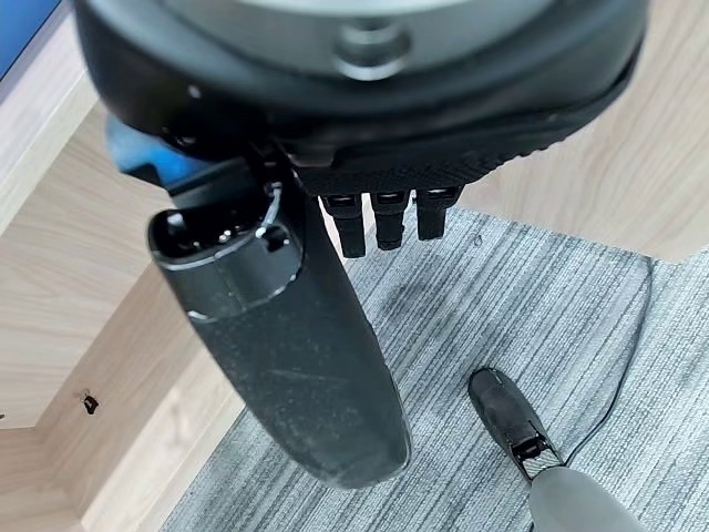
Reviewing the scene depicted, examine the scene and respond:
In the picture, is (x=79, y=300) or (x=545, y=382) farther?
(x=79, y=300)

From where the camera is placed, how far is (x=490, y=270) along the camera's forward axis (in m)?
0.57

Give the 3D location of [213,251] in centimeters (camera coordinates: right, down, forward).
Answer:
(-2.4, -0.5, 5.7)

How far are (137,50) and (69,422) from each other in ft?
2.80

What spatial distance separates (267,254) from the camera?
61 millimetres

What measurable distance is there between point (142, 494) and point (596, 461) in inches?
28.00

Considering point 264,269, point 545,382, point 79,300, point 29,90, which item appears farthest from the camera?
point 79,300

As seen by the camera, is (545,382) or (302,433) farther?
(545,382)

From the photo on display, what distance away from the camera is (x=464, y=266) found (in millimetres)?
581

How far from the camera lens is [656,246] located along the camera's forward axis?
0.41 m

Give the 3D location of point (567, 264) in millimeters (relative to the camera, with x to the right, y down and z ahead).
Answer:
(348, -21, 541)

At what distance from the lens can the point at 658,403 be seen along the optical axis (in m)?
0.47

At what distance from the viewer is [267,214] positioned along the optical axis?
61mm

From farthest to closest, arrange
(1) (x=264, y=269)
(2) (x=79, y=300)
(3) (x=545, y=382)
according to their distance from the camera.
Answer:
(2) (x=79, y=300)
(3) (x=545, y=382)
(1) (x=264, y=269)

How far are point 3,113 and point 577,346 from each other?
71.7 centimetres

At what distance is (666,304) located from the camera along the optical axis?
0.50 m

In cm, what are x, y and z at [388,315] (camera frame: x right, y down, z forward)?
(6.4, 6.8, 59.7)

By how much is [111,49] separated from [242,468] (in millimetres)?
671

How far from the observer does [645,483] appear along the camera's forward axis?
455 mm

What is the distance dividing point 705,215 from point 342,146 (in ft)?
1.40

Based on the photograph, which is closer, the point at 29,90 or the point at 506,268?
the point at 29,90

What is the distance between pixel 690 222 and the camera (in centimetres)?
33.3

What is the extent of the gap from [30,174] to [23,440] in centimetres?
65.0
